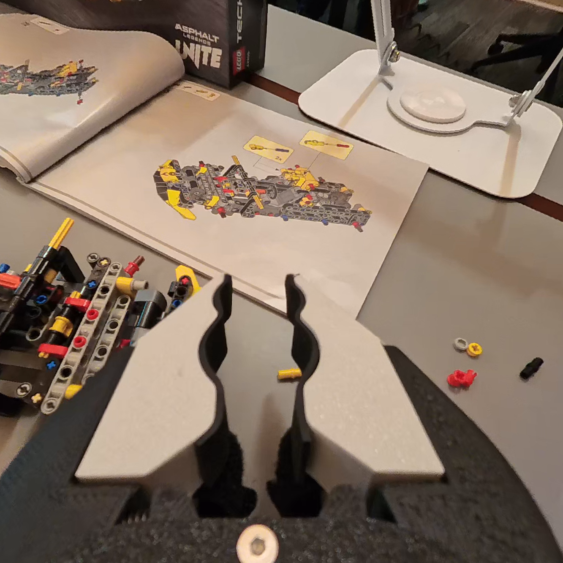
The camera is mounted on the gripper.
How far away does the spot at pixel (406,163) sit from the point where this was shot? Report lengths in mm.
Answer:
The depth is 311 mm.
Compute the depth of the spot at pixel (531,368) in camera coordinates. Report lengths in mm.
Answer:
Roughly 200 mm from the viewpoint.
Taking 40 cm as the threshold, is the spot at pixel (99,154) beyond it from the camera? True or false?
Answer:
false
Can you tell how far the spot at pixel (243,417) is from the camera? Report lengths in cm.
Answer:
I'd say 17.3 cm.
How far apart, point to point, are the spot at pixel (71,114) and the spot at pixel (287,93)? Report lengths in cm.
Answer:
20.4 cm or so.
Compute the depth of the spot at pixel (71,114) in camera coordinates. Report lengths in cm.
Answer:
Its depth is about 28.4 cm.
